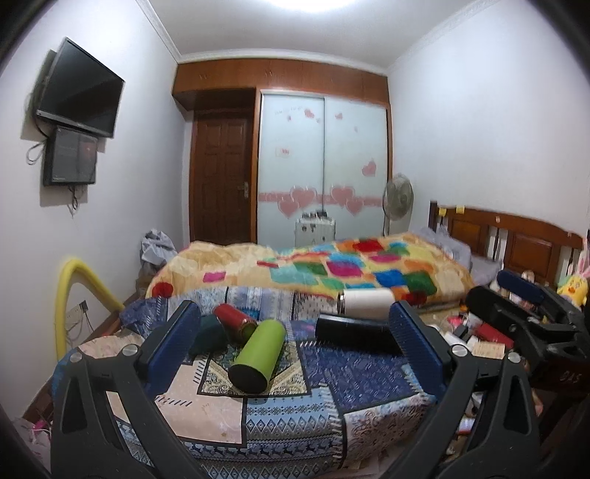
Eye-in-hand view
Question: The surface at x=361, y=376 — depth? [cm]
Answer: Approximately 33.2 centimeters.

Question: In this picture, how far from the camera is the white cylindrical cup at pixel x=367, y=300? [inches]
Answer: It's roughly 19.8 inches from the lens.

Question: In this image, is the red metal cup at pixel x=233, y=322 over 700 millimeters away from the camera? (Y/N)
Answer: N

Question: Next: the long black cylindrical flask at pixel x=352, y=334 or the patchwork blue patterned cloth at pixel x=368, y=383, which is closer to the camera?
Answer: The patchwork blue patterned cloth is closer.

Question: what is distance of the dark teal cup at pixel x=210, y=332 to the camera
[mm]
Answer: 388 millimeters from the camera.

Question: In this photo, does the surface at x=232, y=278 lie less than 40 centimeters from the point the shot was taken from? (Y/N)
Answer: N

